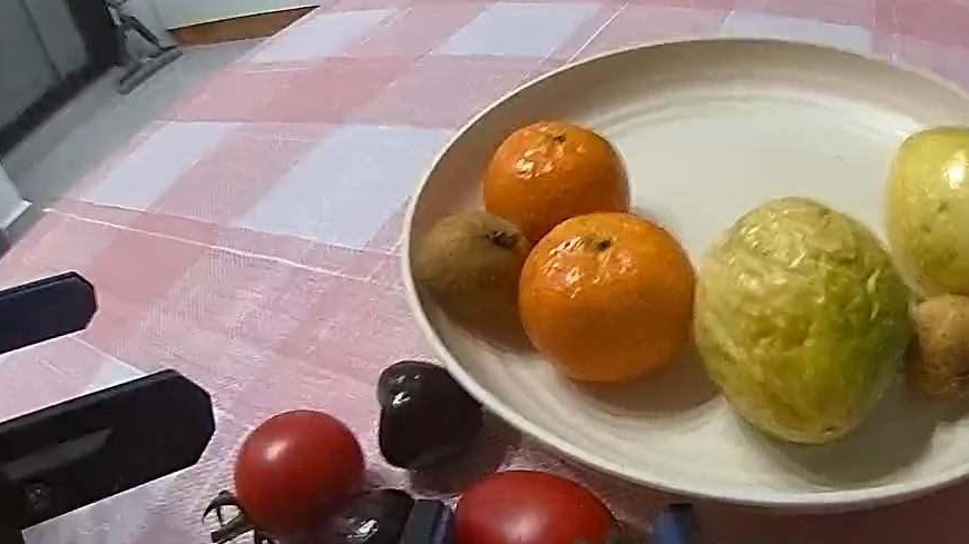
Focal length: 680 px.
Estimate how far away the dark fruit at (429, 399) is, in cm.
15.3
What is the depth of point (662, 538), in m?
0.109
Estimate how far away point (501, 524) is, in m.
0.118
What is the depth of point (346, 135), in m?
0.288
